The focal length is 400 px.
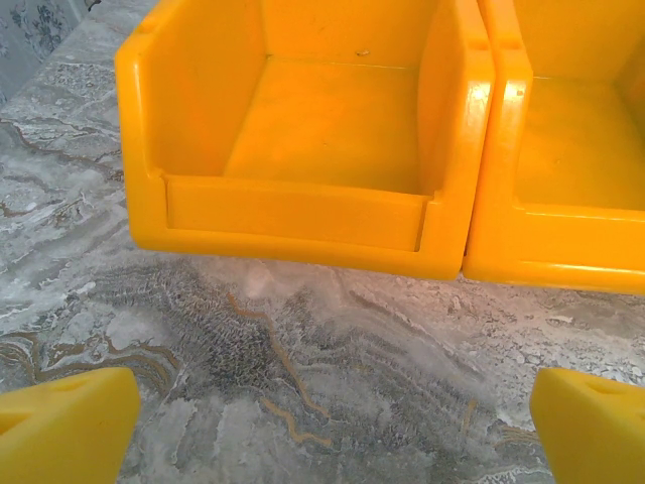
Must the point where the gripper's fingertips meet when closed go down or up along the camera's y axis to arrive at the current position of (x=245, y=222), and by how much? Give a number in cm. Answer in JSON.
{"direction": "up", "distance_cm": 4.2}

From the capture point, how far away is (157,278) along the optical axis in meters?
0.169

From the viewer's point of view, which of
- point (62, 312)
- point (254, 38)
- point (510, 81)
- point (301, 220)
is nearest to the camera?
point (510, 81)

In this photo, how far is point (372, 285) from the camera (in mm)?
166

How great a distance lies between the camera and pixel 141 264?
17.4 centimetres

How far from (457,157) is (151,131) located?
0.336 feet

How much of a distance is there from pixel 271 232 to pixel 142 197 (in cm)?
4.8

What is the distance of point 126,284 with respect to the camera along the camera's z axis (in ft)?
0.551

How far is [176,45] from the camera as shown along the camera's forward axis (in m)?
0.143

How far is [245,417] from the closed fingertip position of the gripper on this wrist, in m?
0.059

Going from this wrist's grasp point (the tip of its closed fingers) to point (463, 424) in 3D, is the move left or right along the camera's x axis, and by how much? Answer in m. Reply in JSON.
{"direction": "right", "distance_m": 0.045}

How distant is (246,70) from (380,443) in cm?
19.3

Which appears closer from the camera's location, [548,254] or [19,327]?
[548,254]

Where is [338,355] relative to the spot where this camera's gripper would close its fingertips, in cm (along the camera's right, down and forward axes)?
(0.3, 0.8, 5.6)

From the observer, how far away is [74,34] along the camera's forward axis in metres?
0.290

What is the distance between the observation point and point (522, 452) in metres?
0.129

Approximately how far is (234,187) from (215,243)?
2.2 cm

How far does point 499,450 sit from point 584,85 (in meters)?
0.220

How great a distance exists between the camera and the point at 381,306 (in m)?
0.161

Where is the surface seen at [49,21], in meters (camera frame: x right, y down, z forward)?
(-0.256, -0.203, 0.360)

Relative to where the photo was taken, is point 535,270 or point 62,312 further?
point 62,312

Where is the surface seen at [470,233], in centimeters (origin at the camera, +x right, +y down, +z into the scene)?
(4.8, -0.3, 13.3)

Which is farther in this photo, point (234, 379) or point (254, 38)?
point (254, 38)

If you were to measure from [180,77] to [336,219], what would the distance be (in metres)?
0.081

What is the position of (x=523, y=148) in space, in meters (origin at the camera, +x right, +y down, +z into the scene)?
(0.104, -0.050, 0.208)

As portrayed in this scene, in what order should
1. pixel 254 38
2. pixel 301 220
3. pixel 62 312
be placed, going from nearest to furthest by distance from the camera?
pixel 301 220, pixel 62 312, pixel 254 38

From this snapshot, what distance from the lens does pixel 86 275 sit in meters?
0.171
